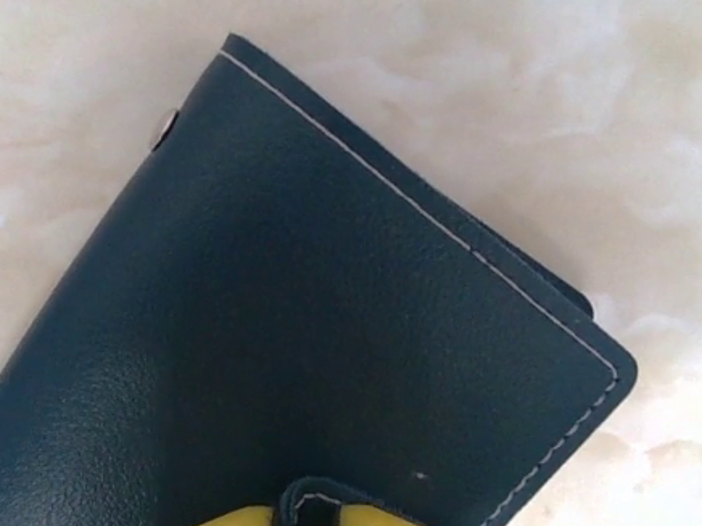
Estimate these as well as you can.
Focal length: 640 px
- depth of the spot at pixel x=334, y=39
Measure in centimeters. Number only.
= 9.8
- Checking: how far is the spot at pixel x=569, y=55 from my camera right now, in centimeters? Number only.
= 10.4
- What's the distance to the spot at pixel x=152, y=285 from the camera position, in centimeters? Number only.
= 8.9
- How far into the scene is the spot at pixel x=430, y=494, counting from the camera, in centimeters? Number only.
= 9.9
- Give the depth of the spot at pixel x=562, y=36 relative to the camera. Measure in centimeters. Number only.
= 10.4
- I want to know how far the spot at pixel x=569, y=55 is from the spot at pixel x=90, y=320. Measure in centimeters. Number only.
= 8.4
